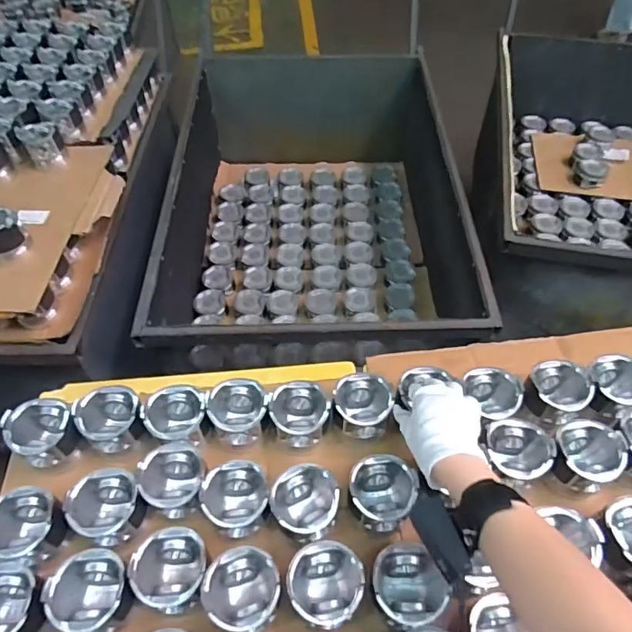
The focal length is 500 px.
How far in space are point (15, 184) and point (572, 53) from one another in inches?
68.28

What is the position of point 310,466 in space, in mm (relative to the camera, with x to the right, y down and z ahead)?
(-7, 191, 635)

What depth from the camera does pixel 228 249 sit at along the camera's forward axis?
158.2 centimetres

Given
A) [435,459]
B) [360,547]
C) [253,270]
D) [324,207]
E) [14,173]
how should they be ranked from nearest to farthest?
[435,459] → [360,547] → [14,173] → [253,270] → [324,207]

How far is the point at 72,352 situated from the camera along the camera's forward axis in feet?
3.099

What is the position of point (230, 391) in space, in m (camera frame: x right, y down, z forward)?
(-0.123, 0.108, 0.717)

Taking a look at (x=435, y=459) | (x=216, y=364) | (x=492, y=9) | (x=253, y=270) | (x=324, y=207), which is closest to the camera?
(x=435, y=459)

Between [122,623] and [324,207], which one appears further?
[324,207]

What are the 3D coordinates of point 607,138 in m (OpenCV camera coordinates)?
(0.997, -0.607, 1.709)

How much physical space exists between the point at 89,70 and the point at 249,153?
0.678 metres

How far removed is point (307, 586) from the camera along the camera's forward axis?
0.590 m

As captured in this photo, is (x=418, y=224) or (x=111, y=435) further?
(x=418, y=224)

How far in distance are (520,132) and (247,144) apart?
0.993m

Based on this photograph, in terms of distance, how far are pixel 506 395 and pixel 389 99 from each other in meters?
1.290

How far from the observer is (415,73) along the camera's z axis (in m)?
1.589

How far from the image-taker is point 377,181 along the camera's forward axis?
69.58 inches

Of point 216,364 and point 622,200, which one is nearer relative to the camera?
point 216,364

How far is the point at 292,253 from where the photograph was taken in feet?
5.200

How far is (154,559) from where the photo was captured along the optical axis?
0.602m

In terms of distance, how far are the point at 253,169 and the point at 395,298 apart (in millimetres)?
698

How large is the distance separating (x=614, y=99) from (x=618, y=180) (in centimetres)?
31.1

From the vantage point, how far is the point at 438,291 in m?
1.472

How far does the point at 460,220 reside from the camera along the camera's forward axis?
1.177 m
